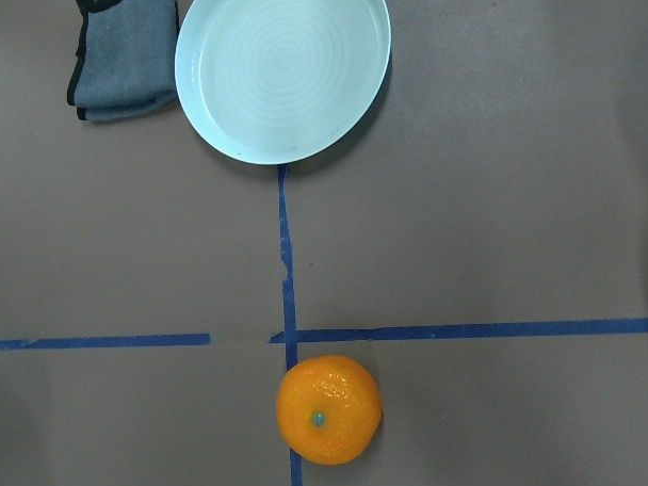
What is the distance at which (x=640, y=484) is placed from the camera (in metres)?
0.324

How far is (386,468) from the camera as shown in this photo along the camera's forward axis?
369 millimetres

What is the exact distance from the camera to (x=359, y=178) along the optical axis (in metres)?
0.392

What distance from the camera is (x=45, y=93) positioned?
0.487m

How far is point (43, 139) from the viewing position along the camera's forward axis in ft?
1.586

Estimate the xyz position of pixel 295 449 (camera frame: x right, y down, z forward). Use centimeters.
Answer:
(-2.0, 14.3, 34.2)

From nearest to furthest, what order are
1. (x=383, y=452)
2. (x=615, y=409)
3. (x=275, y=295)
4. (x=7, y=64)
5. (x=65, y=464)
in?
(x=615, y=409) < (x=383, y=452) < (x=275, y=295) < (x=65, y=464) < (x=7, y=64)

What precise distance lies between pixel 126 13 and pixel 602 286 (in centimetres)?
45.3

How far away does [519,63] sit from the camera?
36.5 centimetres

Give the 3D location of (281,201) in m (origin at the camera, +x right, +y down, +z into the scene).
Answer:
(-0.035, -0.034, 0.409)

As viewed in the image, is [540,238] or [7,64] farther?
[7,64]

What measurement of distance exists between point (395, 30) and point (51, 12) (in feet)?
1.153

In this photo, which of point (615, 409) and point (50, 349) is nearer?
point (615, 409)

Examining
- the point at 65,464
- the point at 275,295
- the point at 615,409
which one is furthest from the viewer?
the point at 65,464

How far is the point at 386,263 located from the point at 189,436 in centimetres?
22.3

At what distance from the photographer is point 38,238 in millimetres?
476

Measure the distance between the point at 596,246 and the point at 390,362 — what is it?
16.7 centimetres

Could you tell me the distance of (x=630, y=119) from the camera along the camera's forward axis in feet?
1.121

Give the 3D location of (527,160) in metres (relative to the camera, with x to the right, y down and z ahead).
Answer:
(0.147, -0.060, 0.358)

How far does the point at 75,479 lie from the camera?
0.445 meters

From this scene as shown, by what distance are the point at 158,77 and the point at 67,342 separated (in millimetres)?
257

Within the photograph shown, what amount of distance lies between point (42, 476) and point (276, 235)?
32.0cm

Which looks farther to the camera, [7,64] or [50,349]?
[7,64]
